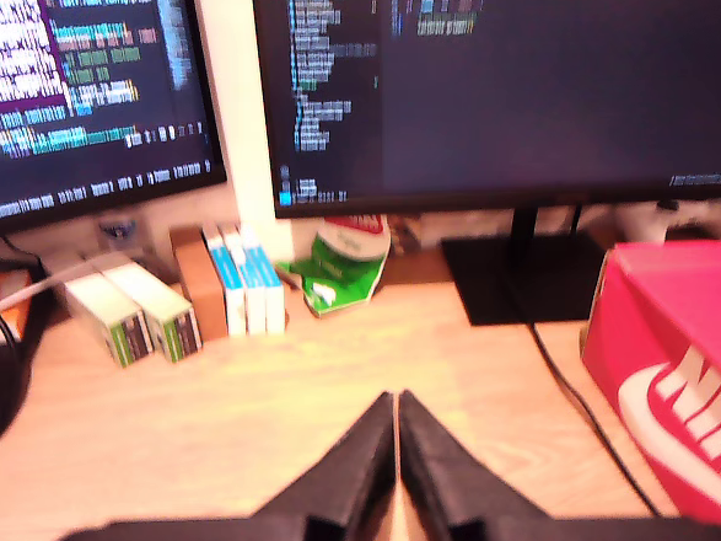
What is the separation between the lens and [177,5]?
468mm

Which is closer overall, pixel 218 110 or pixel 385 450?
pixel 385 450

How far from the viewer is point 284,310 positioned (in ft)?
1.877

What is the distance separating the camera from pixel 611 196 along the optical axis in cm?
51.6

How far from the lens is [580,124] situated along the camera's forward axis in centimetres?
48.3

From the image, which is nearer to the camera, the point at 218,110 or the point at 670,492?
the point at 670,492

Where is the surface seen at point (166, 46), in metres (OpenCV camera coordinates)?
(-0.158, -0.184, 0.472)

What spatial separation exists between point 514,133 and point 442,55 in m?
0.091

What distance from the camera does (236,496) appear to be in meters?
0.379

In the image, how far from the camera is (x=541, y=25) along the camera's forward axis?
445 mm

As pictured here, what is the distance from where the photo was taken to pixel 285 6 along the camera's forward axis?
0.430 m

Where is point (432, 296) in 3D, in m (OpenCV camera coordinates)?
(0.077, 0.028, 0.585)

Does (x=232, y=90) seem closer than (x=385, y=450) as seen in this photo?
No

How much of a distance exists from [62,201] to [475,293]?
1.276 ft

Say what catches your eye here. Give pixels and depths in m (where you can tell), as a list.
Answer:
- shoebox (682, 378): 0.351 m
- green packet (339, 273): 0.600 m
- black cable (584, 410)

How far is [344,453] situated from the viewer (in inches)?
3.88

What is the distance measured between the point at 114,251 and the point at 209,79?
20.2cm

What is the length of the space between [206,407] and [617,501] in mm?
313
